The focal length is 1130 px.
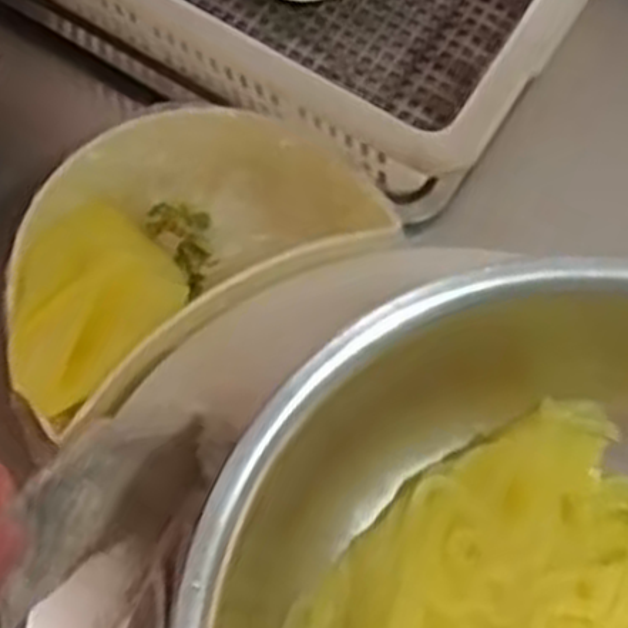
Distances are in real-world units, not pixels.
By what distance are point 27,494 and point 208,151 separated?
0.891 feet

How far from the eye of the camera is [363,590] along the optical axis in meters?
0.614

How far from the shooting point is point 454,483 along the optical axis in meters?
0.629

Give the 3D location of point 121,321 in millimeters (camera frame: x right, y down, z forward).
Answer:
(-114, 4, 673)

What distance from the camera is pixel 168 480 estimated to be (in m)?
0.618

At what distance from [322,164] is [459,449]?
189 millimetres

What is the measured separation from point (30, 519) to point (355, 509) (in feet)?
0.580

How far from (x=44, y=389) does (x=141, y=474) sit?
7.9cm

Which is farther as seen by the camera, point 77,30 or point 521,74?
point 77,30

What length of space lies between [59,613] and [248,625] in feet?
0.358

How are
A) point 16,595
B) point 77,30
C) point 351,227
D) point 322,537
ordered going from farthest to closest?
1. point 77,30
2. point 351,227
3. point 322,537
4. point 16,595

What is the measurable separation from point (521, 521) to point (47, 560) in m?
0.248

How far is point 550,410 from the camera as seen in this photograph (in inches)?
25.82

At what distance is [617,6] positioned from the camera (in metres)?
0.875

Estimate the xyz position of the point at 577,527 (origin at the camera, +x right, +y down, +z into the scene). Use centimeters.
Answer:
(14.1, 11.3, 61.7)

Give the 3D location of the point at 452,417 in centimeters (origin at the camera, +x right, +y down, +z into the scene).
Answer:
(7.8, 5.8, 64.5)

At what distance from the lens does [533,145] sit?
0.907 metres

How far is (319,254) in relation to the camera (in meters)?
0.690

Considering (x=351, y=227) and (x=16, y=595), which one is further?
(x=351, y=227)

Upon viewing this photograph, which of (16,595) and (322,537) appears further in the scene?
(322,537)

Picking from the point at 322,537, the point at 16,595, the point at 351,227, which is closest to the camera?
the point at 16,595

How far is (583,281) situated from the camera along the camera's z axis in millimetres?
567

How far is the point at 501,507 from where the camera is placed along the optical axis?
61.8 centimetres
